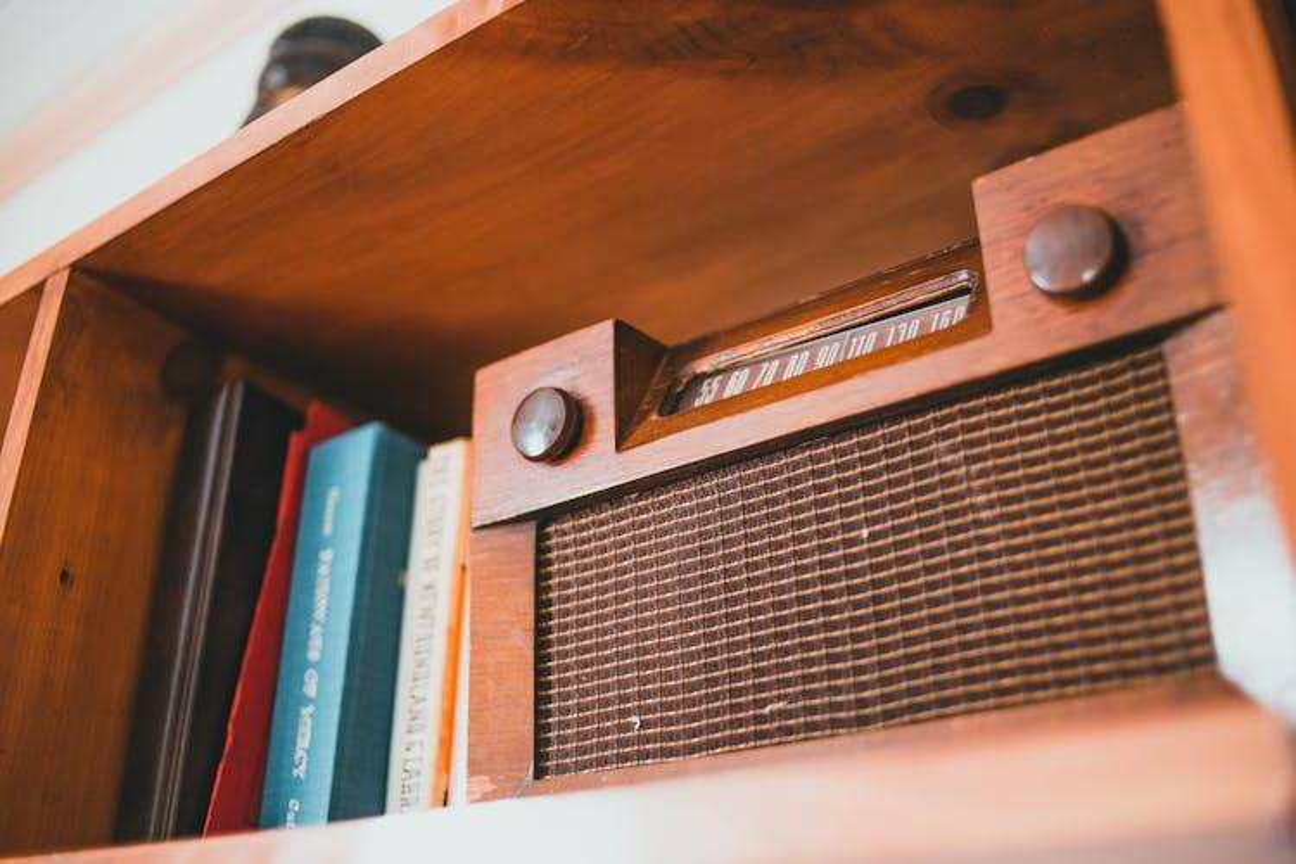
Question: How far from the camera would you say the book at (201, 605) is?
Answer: Looks like 37.5 in.

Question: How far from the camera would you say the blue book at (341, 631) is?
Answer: Looks like 36.7 in.

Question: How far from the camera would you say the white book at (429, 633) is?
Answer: Looks like 36.6 in.

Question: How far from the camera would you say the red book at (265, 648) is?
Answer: Looks like 37.3 in.

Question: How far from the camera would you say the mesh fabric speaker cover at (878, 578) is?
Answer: Looks like 28.1 in.

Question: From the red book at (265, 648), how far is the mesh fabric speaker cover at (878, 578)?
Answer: Best guess: 14.6 in.

